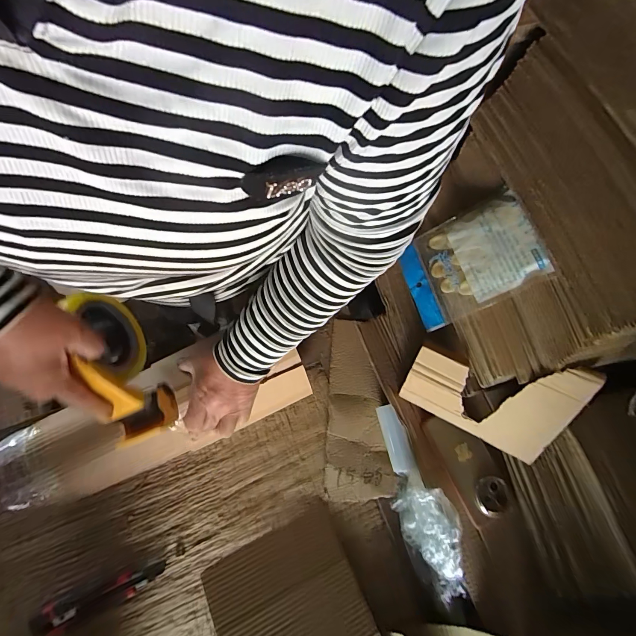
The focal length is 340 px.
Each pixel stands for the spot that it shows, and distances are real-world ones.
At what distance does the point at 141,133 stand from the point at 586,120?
0.44 m

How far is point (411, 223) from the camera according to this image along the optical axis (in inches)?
11.36

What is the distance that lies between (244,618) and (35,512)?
0.36 metres

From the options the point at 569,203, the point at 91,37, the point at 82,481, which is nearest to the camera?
the point at 91,37

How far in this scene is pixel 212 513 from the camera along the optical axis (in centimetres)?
54.2

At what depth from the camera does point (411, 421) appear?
0.54 metres

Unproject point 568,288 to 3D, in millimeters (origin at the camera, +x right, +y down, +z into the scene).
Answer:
(287, -34, 394)

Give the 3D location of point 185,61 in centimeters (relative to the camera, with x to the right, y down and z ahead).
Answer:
(-5.0, -9.8, 13.0)

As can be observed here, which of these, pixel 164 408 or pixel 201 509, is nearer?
pixel 164 408

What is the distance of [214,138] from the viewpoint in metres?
0.15

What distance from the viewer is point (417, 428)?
1.753 feet

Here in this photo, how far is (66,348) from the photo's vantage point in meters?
0.32

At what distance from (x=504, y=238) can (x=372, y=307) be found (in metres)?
0.34

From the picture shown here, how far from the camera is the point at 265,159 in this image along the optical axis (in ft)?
0.53

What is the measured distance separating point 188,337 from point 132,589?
0.76 meters

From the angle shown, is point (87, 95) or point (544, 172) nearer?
point (87, 95)

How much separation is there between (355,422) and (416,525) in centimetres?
17.2

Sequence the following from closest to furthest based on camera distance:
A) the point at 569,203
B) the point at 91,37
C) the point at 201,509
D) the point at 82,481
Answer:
the point at 91,37 → the point at 569,203 → the point at 82,481 → the point at 201,509

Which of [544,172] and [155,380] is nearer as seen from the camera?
[544,172]

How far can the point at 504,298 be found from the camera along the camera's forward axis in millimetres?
463

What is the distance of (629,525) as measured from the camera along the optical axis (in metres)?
0.40

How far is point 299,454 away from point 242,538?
152mm

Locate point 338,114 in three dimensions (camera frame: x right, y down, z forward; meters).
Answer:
(0.009, -0.090, 0.151)
